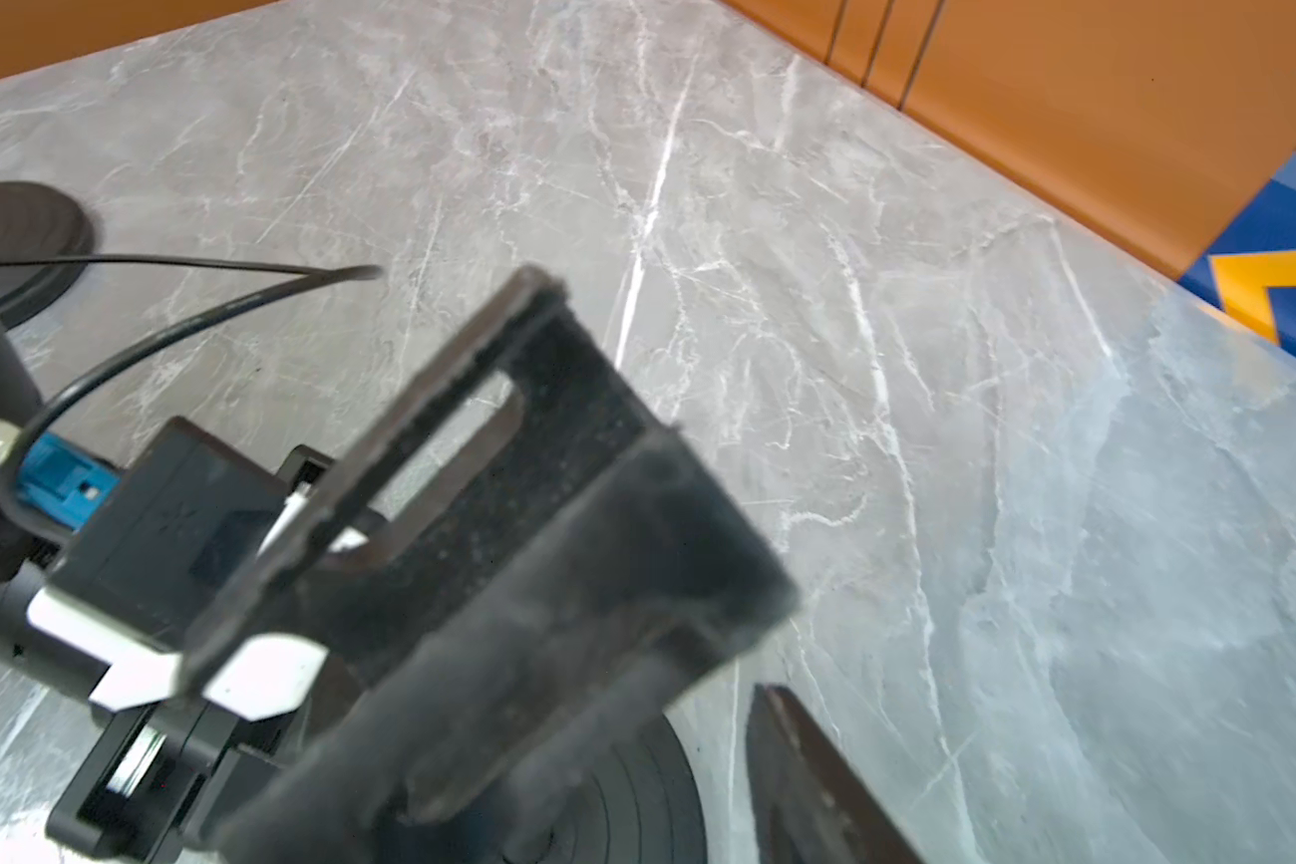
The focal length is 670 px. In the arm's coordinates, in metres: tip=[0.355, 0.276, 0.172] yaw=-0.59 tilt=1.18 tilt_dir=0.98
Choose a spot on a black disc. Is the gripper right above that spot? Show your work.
Black disc: at (10, 219)
Where the gripper would land: (575, 857)
Offset right in the picture ≈ -0.318 m
Offset up in the picture ≈ 0.264 m
Picture right, in the arm's axes = (cos(yaw), sin(yaw)) = (cos(-0.59), sin(-0.59)) = (0.831, -0.556)
Picture up, in the arm's axes = (-sin(yaw), cos(yaw)) = (0.556, 0.831)
Move = offset right * picture right + offset up * picture up = -0.318 * (0.831, -0.556) + 0.264 * (0.556, 0.831) = (-0.117, 0.396) m
Goal = tip + move = (0.355, 0.276) + (-0.117, 0.396) = (0.238, 0.672) m
Distance to move = sqrt((-0.117)^2 + 0.396^2) = 0.413 m
Lined up (within 0.02 m)? 0.413 >= 0.02, so no
